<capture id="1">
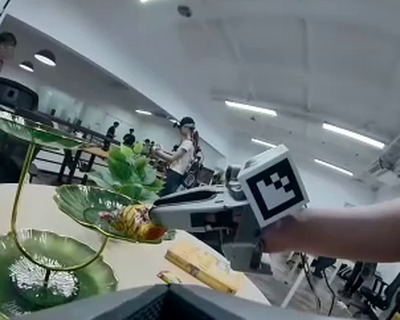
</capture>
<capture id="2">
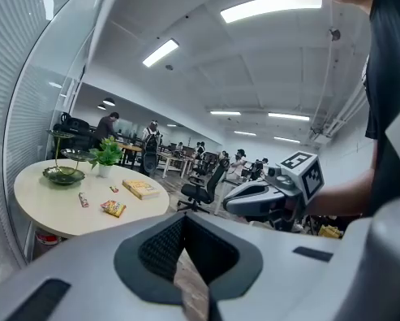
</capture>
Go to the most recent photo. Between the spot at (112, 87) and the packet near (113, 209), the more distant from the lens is the spot at (112, 87).
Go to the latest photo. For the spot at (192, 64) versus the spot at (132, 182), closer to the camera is the spot at (132, 182).
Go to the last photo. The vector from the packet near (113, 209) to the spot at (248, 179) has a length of 10 feet.
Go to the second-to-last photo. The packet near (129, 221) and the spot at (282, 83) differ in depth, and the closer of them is the packet near (129, 221).
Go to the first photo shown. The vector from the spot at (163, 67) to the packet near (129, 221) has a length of 16 feet.
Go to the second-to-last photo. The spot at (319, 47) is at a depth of 10 feet.
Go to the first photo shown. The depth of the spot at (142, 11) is 11 feet.
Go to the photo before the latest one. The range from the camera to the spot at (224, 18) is 11 feet.
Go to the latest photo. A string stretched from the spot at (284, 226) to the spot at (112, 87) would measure 14 feet.
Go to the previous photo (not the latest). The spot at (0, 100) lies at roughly 2 feet from the camera.
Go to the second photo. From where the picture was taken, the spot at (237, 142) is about 19 feet away.
